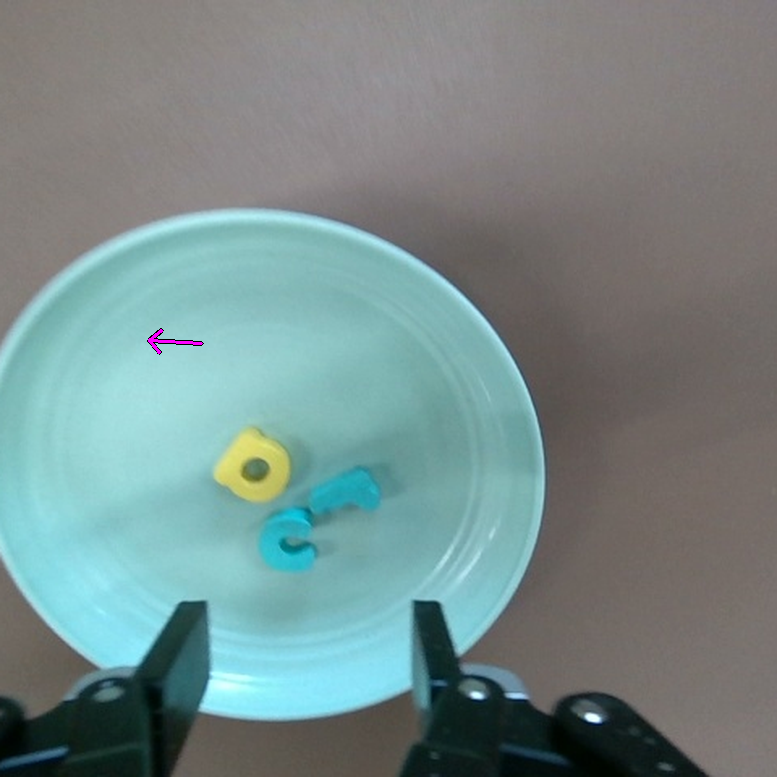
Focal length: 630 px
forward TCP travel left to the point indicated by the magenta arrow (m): 0.062
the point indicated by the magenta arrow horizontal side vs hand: left
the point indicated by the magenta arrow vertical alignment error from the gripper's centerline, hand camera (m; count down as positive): -0.076
